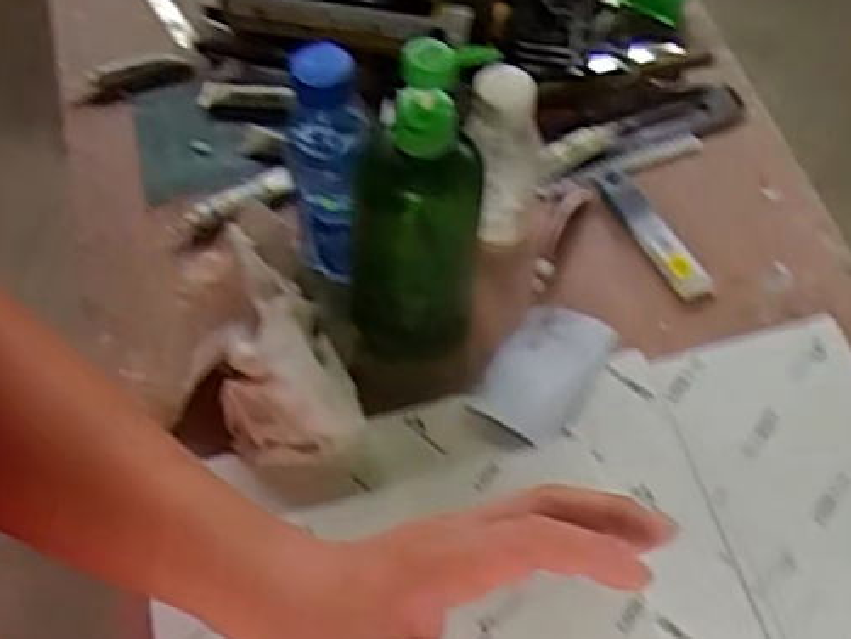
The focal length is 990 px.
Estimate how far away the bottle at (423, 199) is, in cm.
64.1
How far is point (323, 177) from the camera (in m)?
0.672
